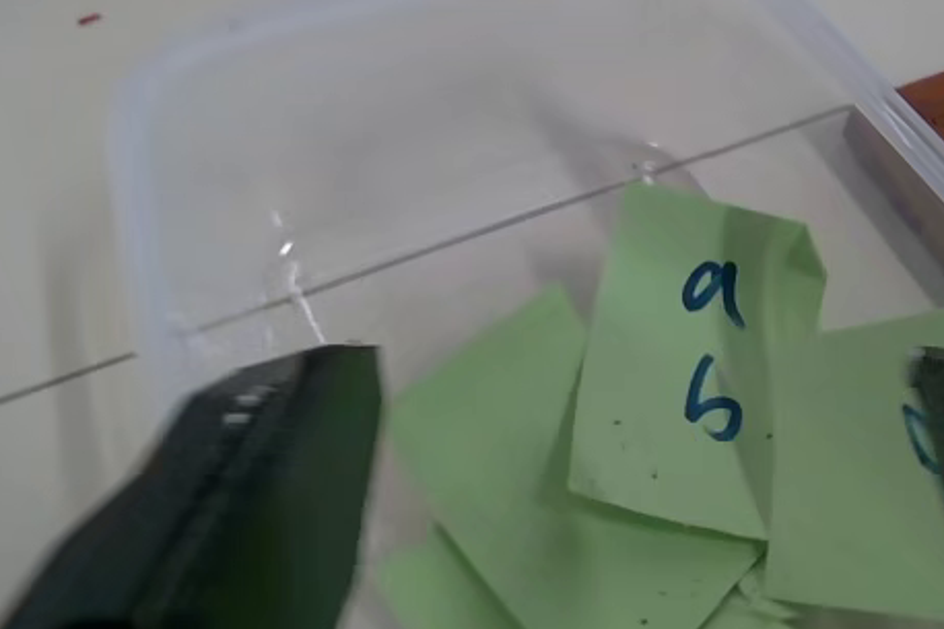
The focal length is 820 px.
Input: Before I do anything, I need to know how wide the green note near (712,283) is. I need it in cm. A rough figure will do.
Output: 4cm
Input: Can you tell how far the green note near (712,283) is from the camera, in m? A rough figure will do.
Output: Close to 0.19m.
